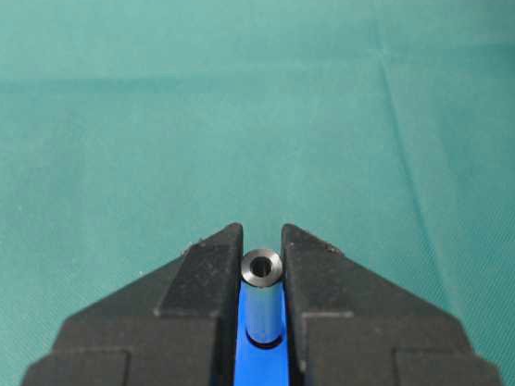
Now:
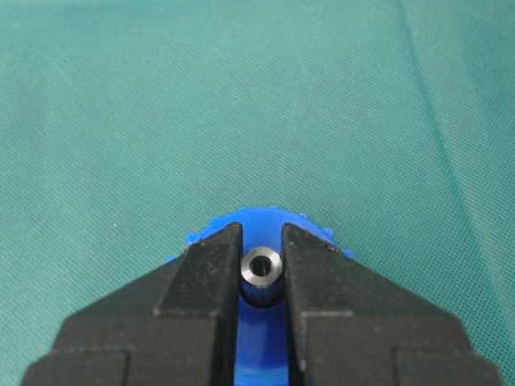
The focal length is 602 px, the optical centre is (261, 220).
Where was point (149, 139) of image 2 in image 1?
[171, 199]
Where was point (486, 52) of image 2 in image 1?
[459, 131]
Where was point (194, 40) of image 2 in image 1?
[211, 114]
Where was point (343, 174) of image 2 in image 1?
[334, 234]
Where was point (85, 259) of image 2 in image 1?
hidden
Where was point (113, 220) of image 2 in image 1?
[139, 268]
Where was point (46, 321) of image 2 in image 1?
hidden
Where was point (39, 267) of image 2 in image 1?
[76, 307]
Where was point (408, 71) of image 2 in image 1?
[392, 146]
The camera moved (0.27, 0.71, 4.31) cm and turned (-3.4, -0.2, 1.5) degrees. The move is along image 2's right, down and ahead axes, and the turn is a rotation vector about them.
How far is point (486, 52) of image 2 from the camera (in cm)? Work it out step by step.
In image 1: (459, 131)
Lens distortion: small
Without the rotation = (459, 131) rotated by (3.4, 0.2, -1.5) degrees = (461, 89)
Parallax in y = 89 - 52 = 37 px
Pixels from centre = 89 - 220 = -131 px
Depth = (focal length * move down - pixels from centre * move ahead) / parallax = (602 * 0.71 - (-131) * 4.31) / 37 = (427.42 - (-564.61)) / 37 = 992.03 / 37 = 26.8 cm
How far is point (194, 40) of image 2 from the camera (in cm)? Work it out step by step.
In image 1: (211, 114)
Lens distortion: small
Without the rotation = (211, 114) rotated by (3.4, 0.2, -1.5) degrees = (209, 78)
Parallax in y = 78 - 40 = 38 px
Pixels from centre = 78 - 220 = -142 px
Depth = (focal length * move down - pixels from centre * move ahead) / parallax = (602 * 0.71 - (-142) * 4.31) / 38 = (427.42 - (-612.02)) / 38 = 1039.44 / 38 = 27.4 cm
